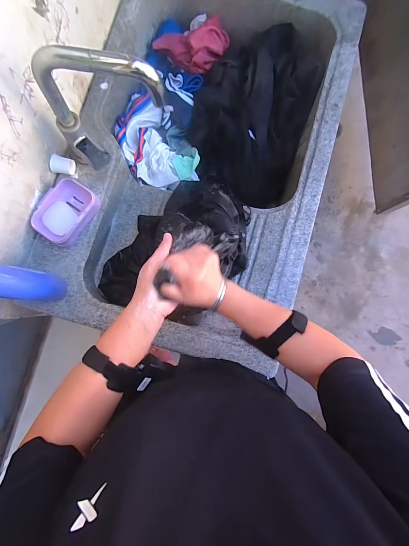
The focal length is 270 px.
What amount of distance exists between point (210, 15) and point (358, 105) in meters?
1.029

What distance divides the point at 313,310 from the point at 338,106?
0.927 meters

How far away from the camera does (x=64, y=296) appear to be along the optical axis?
54.0 centimetres

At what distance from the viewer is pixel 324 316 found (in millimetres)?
1308

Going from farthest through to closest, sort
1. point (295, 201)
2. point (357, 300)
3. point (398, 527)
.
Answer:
point (357, 300)
point (295, 201)
point (398, 527)

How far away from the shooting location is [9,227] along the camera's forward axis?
0.488 meters

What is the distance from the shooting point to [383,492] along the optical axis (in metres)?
0.203

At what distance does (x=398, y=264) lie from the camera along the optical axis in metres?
1.416

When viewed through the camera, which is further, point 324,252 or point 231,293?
point 324,252

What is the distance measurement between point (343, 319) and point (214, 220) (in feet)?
3.669

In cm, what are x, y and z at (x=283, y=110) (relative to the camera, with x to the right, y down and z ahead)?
(19.6, -40.3, 66.9)

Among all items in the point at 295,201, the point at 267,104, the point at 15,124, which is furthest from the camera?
the point at 267,104

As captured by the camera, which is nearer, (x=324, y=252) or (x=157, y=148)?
(x=157, y=148)

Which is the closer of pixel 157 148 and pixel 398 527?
pixel 398 527

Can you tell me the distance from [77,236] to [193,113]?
1.360ft

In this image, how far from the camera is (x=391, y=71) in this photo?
1.191 metres

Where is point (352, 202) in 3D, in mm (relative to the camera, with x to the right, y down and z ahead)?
(777, -373, 1421)

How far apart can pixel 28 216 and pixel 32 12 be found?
31.2 cm

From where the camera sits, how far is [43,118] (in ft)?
1.604

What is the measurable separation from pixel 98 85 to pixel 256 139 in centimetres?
37.6

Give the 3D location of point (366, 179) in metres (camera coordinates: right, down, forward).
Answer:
(0.835, -0.480, 1.394)

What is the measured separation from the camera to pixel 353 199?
1419 millimetres

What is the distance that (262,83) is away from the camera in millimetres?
638
